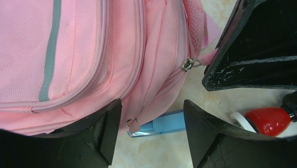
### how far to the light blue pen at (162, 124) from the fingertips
Roughly 0.058 meters.

